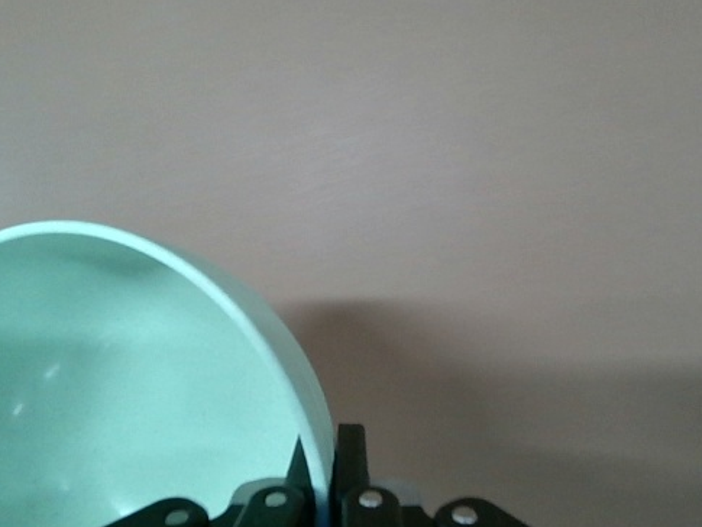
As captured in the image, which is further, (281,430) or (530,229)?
(530,229)

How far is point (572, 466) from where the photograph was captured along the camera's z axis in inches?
8.73

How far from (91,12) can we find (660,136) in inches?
11.02

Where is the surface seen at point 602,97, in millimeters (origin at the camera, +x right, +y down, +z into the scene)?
(102, -67, 220)

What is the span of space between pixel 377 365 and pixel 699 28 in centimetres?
18.9

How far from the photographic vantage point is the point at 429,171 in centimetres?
24.0

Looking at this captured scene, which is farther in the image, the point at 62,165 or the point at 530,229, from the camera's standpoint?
the point at 62,165

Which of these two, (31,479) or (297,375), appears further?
(31,479)

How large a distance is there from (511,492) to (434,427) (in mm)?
40

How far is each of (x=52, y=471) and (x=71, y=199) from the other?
0.505 feet

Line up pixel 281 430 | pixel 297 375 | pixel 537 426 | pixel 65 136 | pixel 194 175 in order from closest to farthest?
pixel 297 375 < pixel 281 430 < pixel 537 426 < pixel 194 175 < pixel 65 136

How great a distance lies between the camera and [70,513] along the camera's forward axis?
0.189 metres

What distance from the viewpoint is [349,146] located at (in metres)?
0.251

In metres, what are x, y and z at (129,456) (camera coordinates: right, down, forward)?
(-0.076, 0.066, 0.195)

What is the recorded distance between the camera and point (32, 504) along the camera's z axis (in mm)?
184

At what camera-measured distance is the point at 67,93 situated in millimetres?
296

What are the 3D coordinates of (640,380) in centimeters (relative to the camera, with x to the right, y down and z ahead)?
(11.3, 4.6, 21.5)

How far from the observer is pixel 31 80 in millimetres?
303

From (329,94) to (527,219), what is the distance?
0.343 feet

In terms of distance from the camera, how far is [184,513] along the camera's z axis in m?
0.113

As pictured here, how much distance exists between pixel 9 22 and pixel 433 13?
232mm

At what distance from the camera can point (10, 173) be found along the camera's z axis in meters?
0.306

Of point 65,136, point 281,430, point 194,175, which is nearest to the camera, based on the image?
point 281,430
